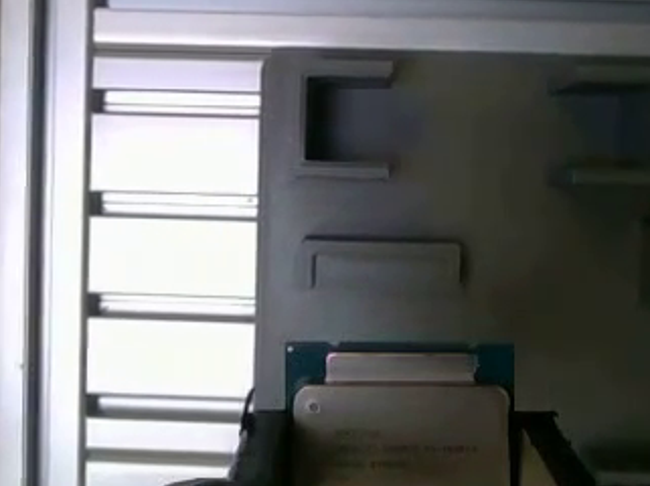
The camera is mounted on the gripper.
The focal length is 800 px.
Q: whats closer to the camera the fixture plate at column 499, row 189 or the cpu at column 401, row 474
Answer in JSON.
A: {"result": "cpu"}
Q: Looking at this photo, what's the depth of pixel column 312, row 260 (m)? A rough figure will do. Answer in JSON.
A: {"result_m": 0.29}
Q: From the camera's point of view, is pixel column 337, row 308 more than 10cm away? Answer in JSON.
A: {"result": true}
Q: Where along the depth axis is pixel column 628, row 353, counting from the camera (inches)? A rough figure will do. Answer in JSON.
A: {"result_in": 12}
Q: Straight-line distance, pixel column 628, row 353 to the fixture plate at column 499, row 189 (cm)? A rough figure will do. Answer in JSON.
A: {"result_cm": 8}
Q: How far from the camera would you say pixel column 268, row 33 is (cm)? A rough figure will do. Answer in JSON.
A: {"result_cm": 30}
